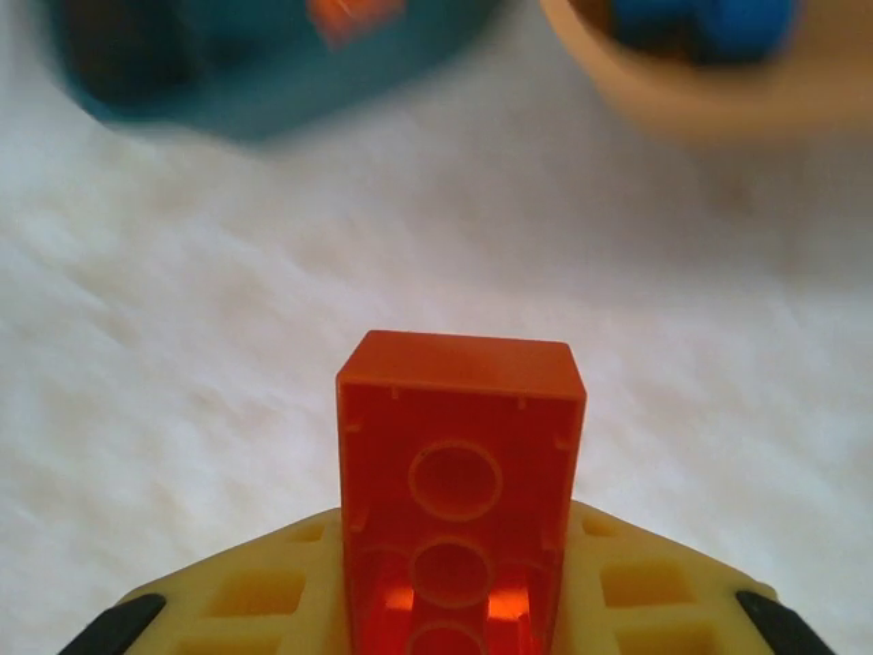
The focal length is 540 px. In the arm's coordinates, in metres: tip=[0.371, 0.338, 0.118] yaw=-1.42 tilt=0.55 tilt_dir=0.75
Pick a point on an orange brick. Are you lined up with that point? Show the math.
Orange brick: pixel (460, 464)
Where the gripper would land: (537, 428)
Gap right in the picture ≈ 0.012 m, ignoring height (the point only appears left of the landing spot because of the viewpoint)
Gap up in the picture ≈ 0.020 m, ignoring height (the point only appears below the landing spot because of the viewpoint)
Picture right, in the arm's axes = (cos(yaw), sin(yaw)) = (cos(-1.42), sin(-1.42)) = (0.150, -0.989)
Picture up, in the arm's axes = (-sin(yaw), cos(yaw)) = (0.989, 0.150)
Move = gap right * picture right + gap up * picture up = 0.012 * (0.150, -0.989) + 0.020 * (0.989, 0.150) = (0.022, -0.009) m
New position = tip + move = (0.371, 0.338) + (0.022, -0.009) = (0.393, 0.329) m
Length of the move = sqrt(0.022^2 + (-0.009)^2) = 0.024 m
Lined up (within 0.02 m)? 0.024 >= 0.02, so no
